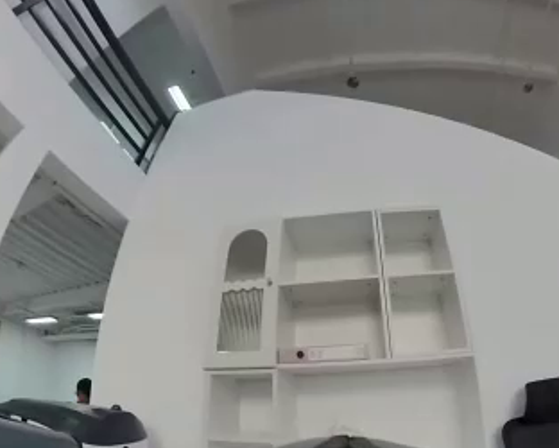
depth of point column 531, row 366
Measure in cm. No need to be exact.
The camera is 71 cm from point column 531, row 366.
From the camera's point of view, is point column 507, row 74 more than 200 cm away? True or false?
True.
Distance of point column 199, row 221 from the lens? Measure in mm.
The camera is 1760 mm from point column 199, row 221.
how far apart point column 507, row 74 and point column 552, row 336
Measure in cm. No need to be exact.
The distance is about 523 cm.
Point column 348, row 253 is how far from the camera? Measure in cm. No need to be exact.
It's roughly 133 cm from the lens.
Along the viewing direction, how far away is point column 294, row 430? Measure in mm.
Roughly 878 mm.
